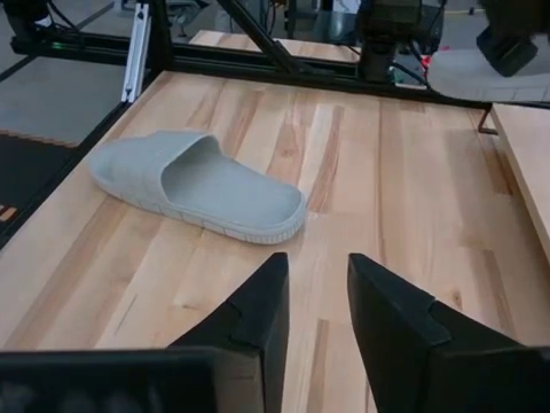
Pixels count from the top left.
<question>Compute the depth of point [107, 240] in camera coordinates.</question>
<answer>39.0 centimetres</answer>
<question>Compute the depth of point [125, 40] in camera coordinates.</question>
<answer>68.6 centimetres</answer>
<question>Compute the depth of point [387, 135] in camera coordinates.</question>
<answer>52.9 centimetres</answer>
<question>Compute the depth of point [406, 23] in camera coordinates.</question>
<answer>51.1 centimetres</answer>
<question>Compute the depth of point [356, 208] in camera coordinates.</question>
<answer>42.6 centimetres</answer>
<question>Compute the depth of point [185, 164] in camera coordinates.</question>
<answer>41.0 centimetres</answer>
